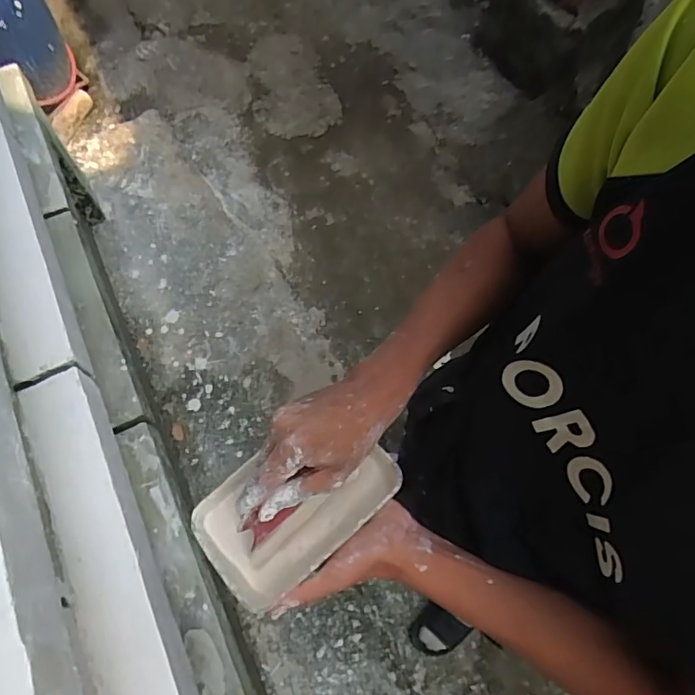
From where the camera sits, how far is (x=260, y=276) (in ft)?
5.94

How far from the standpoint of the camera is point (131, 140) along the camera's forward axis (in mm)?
1999

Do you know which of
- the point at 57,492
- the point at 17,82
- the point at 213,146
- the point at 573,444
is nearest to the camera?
the point at 573,444

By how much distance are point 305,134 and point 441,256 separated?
78.9 cm

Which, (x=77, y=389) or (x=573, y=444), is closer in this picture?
(x=573, y=444)

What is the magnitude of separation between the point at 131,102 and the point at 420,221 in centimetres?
134.6

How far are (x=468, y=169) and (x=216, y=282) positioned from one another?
1015 mm

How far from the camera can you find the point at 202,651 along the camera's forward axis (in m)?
0.88

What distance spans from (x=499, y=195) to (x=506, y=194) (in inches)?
0.91

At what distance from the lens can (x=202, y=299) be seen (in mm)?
1767

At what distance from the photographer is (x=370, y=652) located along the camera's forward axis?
1317mm

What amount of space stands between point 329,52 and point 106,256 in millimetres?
1325

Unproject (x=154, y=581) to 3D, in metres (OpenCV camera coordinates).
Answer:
(-0.264, 0.320, 0.700)

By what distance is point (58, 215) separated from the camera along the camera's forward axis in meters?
1.26

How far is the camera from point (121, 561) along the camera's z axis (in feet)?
2.24

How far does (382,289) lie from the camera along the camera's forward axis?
5.809 ft

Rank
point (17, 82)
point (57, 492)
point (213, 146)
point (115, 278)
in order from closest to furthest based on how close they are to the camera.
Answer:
point (57, 492), point (17, 82), point (115, 278), point (213, 146)

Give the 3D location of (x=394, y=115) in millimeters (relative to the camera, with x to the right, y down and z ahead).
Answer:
(195, -957, 2112)

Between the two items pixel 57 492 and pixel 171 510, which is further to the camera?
pixel 171 510

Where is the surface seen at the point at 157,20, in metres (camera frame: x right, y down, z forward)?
(-0.871, -1.495, 2.339)

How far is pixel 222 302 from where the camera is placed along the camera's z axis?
176.4 cm

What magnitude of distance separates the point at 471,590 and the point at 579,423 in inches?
6.74

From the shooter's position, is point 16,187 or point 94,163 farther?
point 94,163
